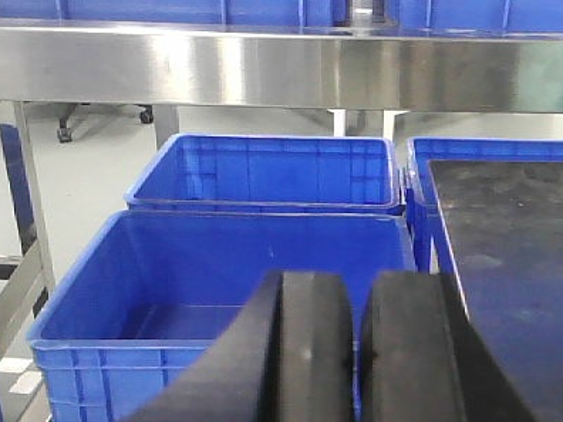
Prompt: Of the point at (226,198) and the point at (40,33), which lies nearer to the camera?
Response: the point at (40,33)

Prompt: Camera-to-point at (326,384) range?
Response: 9.2 centimeters

Prompt: Given the point at (205,43) and the point at (158,174), return the one closer to the camera.
Response: the point at (205,43)

